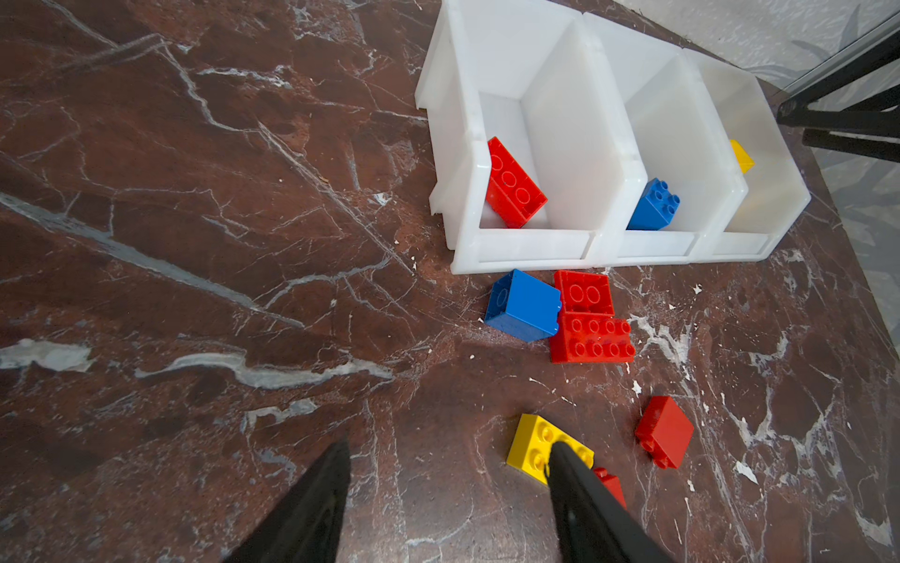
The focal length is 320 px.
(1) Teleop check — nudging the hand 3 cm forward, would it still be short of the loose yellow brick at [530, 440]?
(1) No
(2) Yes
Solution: (2)
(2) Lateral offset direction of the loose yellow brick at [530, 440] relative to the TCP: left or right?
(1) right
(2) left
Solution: (1)
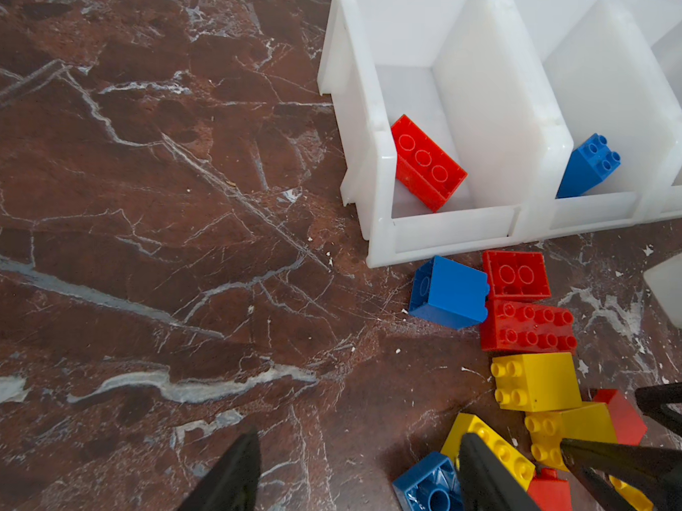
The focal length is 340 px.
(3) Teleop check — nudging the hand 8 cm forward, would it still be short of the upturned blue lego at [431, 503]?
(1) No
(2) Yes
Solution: (1)
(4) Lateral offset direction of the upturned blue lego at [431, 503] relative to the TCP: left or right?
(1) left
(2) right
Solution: (2)
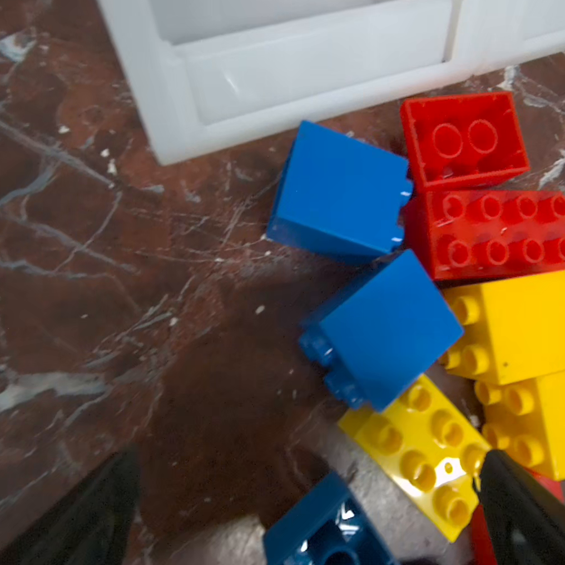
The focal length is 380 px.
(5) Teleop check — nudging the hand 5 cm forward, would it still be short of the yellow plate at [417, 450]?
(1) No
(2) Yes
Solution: (1)
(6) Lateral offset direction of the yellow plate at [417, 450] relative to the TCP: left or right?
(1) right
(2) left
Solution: (1)
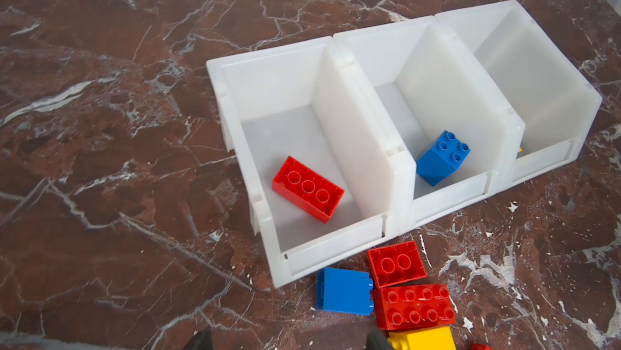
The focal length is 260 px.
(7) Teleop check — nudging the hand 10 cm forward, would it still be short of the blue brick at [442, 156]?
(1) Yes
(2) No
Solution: (1)
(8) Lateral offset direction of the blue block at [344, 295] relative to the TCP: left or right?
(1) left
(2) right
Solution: (2)
